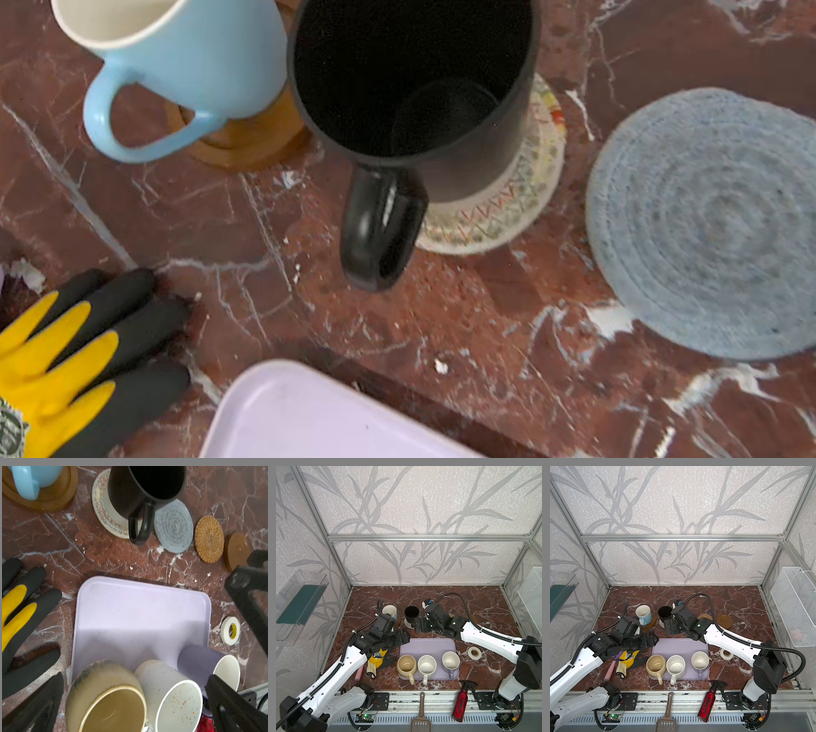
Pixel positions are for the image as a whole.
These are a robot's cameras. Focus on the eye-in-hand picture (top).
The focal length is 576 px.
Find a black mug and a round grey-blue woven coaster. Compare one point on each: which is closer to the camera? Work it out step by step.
Black mug: pixel (418, 58), depth ≈ 27.2 cm
Round grey-blue woven coaster: pixel (735, 224), depth ≈ 24.0 cm
Depths: 24.0 < 27.2
Answer: round grey-blue woven coaster
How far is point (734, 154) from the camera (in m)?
0.247
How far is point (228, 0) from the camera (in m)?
0.250
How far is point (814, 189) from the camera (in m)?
0.234
